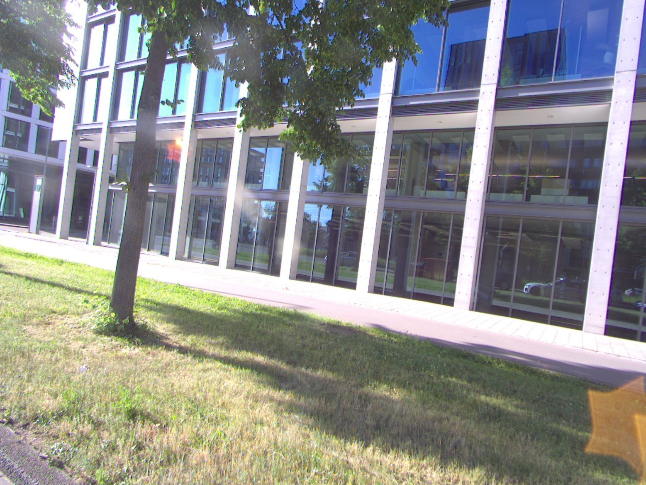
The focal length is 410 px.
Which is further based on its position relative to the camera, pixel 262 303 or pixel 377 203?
pixel 377 203

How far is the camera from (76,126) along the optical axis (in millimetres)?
28054

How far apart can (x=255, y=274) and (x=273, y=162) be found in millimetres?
6118

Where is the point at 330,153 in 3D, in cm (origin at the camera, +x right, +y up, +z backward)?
(11, 124, -600)

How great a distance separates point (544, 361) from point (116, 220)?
3095 centimetres

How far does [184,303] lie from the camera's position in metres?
8.54

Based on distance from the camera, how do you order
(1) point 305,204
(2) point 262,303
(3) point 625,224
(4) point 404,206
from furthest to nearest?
(1) point 305,204 > (4) point 404,206 > (3) point 625,224 > (2) point 262,303

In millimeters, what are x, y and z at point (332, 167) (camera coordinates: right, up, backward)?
(169, 1236, -7062)

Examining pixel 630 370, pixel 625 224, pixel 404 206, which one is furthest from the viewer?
pixel 404 206

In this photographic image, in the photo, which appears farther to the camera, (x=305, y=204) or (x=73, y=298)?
(x=305, y=204)

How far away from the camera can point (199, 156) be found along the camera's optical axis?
1054 inches

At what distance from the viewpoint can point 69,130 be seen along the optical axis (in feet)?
93.0

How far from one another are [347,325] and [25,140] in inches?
1880

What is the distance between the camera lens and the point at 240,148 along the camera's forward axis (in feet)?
64.1

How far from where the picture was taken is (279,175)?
22.6 m

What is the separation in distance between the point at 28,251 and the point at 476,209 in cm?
1823

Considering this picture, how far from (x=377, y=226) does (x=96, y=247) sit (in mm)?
18323

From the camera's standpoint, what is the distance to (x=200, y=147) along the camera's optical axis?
26.3m

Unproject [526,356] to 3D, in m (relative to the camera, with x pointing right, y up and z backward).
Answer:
(3.90, -2.10, -7.66)

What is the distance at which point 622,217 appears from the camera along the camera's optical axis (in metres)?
12.7

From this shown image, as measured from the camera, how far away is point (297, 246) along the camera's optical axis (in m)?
17.6

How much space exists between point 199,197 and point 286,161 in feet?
18.3

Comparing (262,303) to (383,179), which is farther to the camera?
(383,179)
